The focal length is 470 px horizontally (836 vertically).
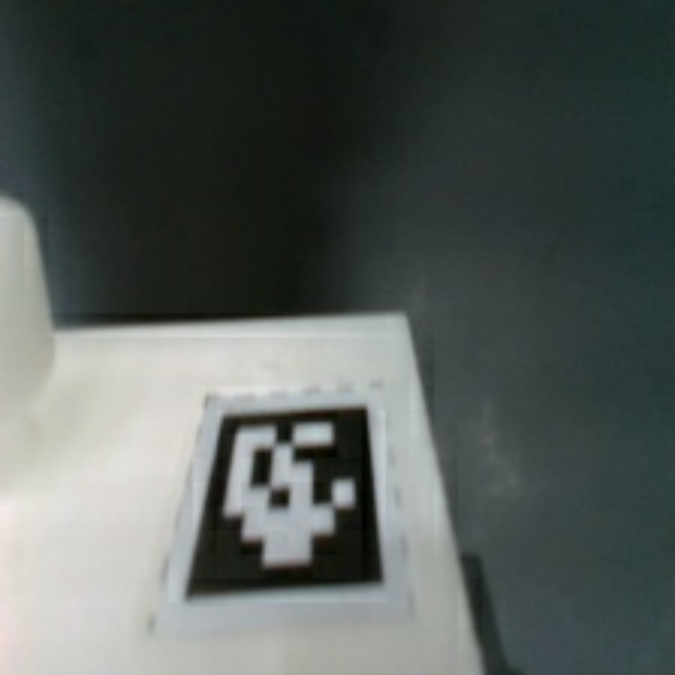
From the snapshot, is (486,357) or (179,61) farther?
(486,357)

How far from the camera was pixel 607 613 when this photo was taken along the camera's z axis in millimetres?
156

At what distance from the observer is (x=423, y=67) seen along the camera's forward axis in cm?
11.1

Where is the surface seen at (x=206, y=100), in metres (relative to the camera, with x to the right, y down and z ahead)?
(-0.032, -0.030, 0.112)

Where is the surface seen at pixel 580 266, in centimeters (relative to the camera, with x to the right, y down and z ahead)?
(6.2, -1.0, 12.5)

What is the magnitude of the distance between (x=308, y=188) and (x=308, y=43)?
1.9 centimetres

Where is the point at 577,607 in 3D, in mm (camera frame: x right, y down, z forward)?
(76, 50, 155)

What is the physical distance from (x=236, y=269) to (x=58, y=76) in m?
0.046

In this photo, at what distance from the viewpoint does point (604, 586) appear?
0.503 ft

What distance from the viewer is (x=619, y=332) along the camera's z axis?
5.12 inches

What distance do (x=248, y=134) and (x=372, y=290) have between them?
3.8 cm

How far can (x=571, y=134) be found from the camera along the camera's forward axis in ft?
0.380

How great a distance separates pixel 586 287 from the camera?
126 mm

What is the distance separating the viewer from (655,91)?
0.374ft

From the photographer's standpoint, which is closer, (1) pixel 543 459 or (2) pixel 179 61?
(2) pixel 179 61

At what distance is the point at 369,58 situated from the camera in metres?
0.110

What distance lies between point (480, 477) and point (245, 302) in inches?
2.92

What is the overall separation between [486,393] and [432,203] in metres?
0.036

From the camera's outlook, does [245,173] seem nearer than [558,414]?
Yes

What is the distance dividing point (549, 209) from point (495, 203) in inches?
0.55

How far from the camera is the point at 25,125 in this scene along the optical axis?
11.2 centimetres
